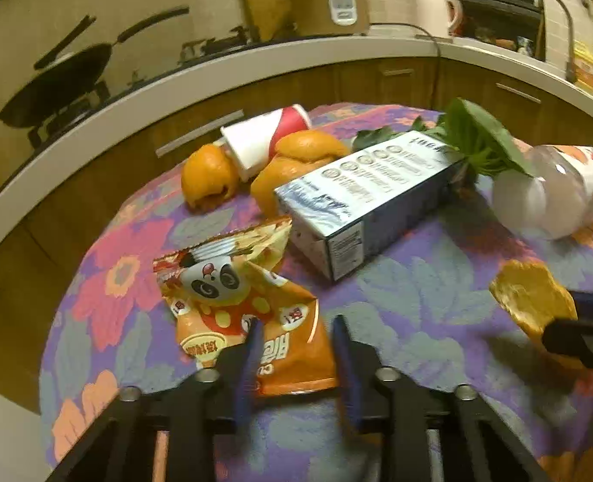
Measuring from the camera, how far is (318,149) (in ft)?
0.606

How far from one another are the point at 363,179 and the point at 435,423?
127 millimetres

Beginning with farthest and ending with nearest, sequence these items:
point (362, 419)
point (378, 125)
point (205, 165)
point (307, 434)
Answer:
point (378, 125), point (205, 165), point (307, 434), point (362, 419)

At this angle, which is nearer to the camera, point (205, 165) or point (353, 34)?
point (205, 165)

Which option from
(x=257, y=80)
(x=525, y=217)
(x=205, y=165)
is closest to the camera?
(x=525, y=217)

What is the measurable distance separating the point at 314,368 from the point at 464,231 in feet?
0.444

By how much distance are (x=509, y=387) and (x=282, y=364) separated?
11.4 centimetres

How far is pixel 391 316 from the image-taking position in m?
0.127

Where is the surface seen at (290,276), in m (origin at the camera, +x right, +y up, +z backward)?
(-0.003, -0.021, -0.157)

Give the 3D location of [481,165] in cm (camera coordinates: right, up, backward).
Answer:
(12.5, 5.4, -14.4)

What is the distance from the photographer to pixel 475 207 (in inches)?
6.69

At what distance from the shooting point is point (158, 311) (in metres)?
0.155

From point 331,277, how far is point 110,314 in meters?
0.166

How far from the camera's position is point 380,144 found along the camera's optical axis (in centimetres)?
17.8

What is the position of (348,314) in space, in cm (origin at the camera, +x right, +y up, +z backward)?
(2.7, -3.8, -13.2)

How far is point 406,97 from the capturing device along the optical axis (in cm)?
59.4

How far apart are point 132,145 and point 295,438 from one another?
1.190ft

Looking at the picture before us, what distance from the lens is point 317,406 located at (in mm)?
102

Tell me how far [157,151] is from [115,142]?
0.064 metres

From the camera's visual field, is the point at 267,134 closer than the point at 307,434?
No

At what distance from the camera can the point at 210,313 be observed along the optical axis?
0.411ft

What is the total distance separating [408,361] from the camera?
0.108 m
